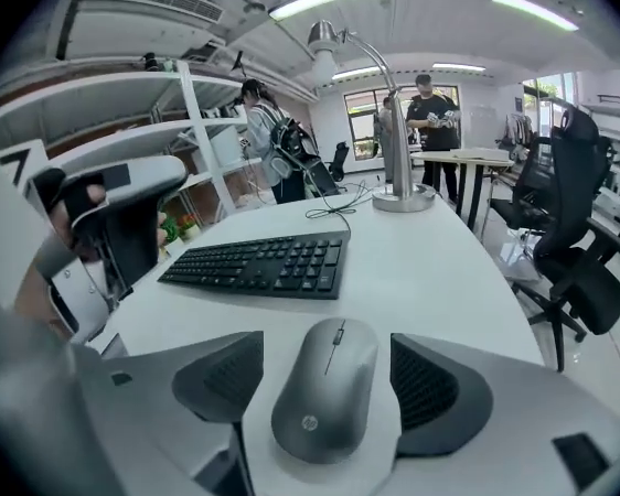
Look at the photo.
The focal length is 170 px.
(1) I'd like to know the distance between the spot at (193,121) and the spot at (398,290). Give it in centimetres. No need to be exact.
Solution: 154
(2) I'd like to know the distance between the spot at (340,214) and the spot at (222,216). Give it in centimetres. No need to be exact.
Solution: 137
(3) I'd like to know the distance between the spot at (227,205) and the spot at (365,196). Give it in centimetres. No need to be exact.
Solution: 121
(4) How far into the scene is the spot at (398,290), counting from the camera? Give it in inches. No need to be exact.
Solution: 6
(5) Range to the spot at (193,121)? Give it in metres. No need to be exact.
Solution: 0.92
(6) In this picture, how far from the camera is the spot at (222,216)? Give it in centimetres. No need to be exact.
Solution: 141
